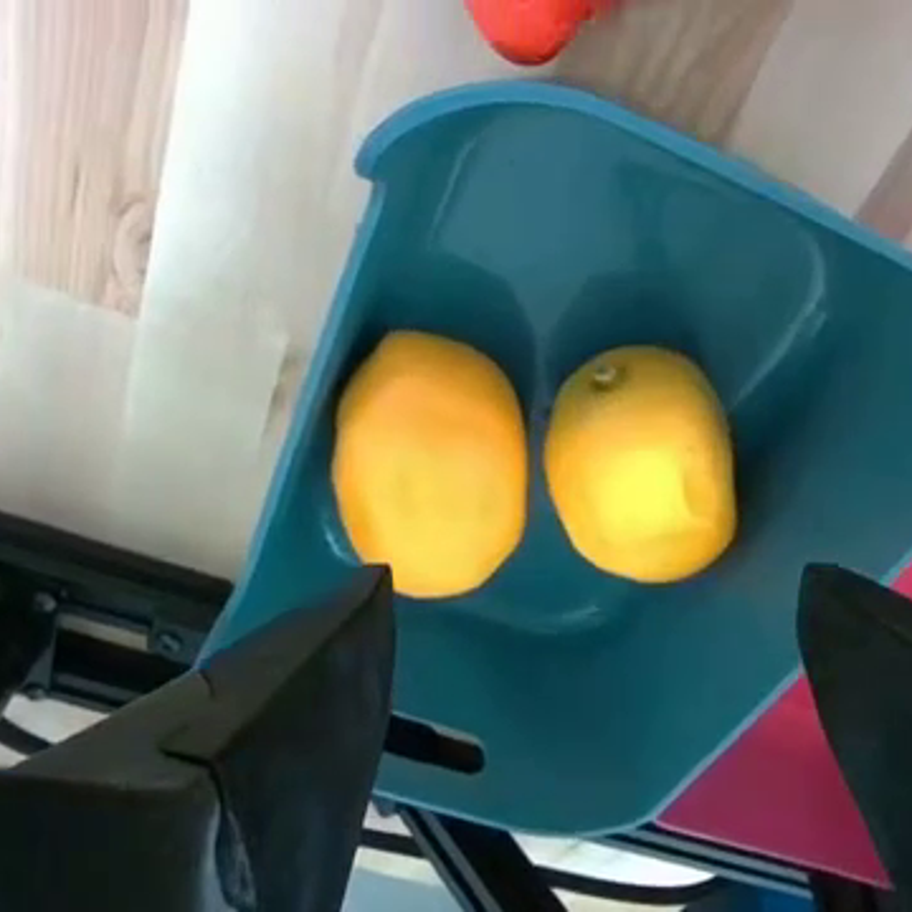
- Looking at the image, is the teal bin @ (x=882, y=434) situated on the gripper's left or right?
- right
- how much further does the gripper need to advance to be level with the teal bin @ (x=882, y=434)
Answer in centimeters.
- around 10.1 centimeters
